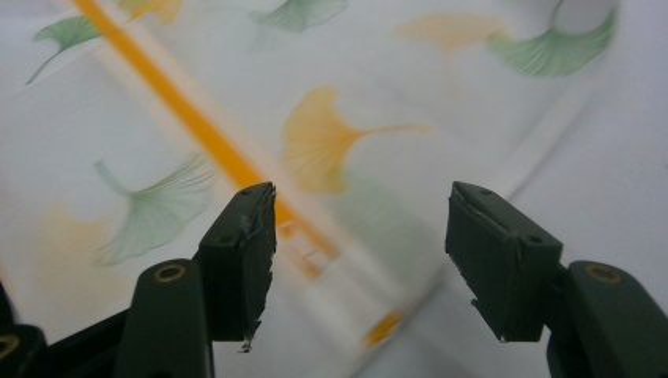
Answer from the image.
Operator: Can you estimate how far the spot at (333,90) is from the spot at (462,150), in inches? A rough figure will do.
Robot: 3 inches
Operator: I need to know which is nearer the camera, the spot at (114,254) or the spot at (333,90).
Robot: the spot at (114,254)
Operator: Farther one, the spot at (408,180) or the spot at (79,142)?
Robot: the spot at (79,142)
